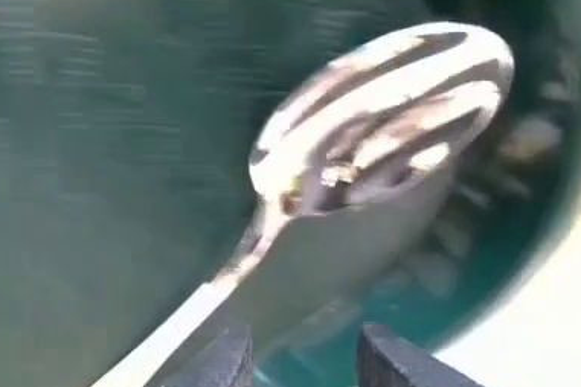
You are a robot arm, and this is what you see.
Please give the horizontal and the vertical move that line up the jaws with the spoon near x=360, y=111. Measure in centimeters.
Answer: right by 0.8, then up by 4.9
